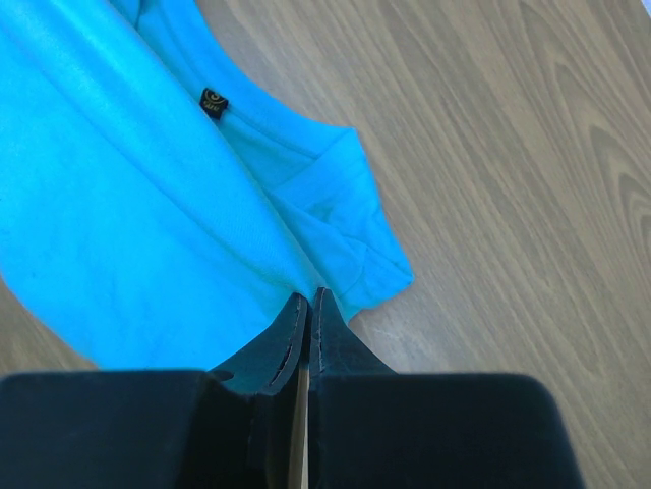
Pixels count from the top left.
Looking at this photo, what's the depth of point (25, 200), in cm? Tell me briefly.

Point (25, 200) lies at roughly 23.4 centimeters from the camera.

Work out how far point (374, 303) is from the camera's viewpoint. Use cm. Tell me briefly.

Point (374, 303) appears at a camera distance of 23.7 centimeters.

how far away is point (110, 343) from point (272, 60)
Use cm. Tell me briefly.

The segment joining point (272, 60) and point (110, 343) has a length of 19.7 centimeters.

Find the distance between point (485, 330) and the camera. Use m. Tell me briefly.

Point (485, 330) has a depth from the camera of 0.253 meters.

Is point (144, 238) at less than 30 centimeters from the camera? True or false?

True

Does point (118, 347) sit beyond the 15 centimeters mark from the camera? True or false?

True

